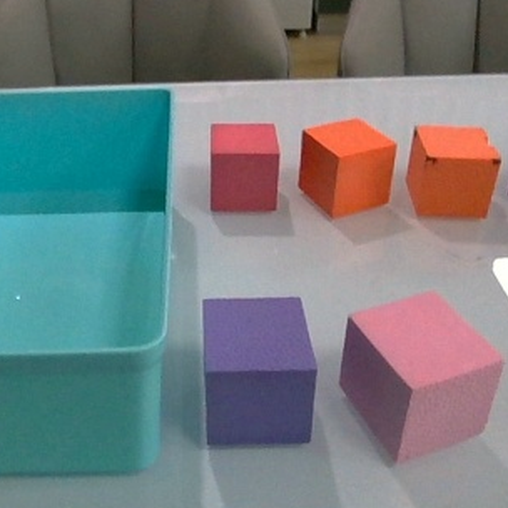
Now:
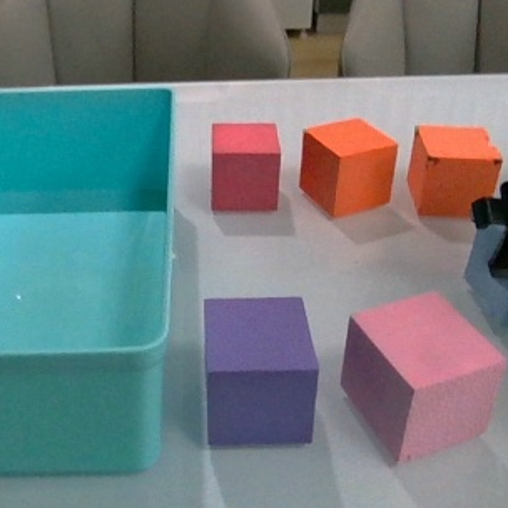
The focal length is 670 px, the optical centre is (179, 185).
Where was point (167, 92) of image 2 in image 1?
[167, 93]
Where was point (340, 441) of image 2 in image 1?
[338, 441]
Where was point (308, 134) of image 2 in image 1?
[307, 134]
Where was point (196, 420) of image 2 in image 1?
[195, 420]
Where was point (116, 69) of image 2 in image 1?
[115, 70]
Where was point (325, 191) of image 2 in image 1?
[323, 191]
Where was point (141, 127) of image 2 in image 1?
[140, 128]
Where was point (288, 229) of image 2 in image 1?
[287, 230]
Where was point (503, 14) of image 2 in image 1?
[502, 14]
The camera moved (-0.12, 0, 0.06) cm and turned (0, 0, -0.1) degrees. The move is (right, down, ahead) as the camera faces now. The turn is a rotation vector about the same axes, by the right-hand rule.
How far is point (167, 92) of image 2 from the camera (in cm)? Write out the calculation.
Same point in image 1: (167, 93)
Lens distortion: small
Corrected for the turn = (167, 93) rotated by (0, 0, 0.1) degrees = (167, 93)
Shift in y = 93 − 92 = 1 px, too small to triangulate
Estimated depth ≈ 57.9 cm
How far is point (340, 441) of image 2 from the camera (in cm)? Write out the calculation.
Same point in image 1: (338, 441)
Lens distortion: small
Corrected for the turn = (338, 441) rotated by (0, 0, 0.1) degrees = (338, 441)
Shift in x = 338 − 340 = -2 px, too small to triangulate
Estimated depth ≈ 38.1 cm
